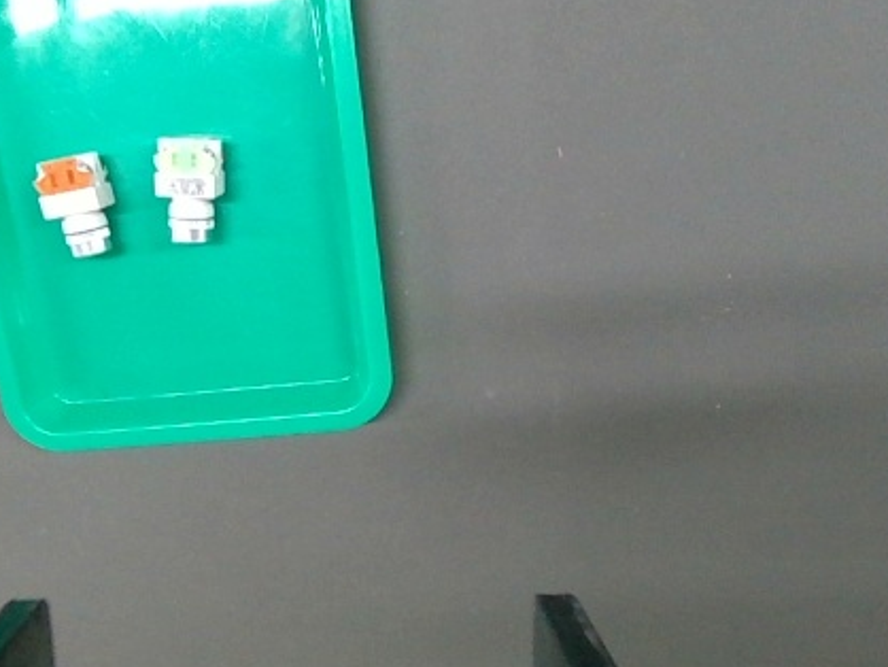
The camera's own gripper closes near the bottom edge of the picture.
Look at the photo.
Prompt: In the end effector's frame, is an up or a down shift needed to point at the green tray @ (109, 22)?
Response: Up.

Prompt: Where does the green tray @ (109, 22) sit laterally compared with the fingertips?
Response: 13.7 cm left.

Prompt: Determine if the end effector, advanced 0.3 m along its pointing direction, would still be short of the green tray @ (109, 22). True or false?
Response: True.

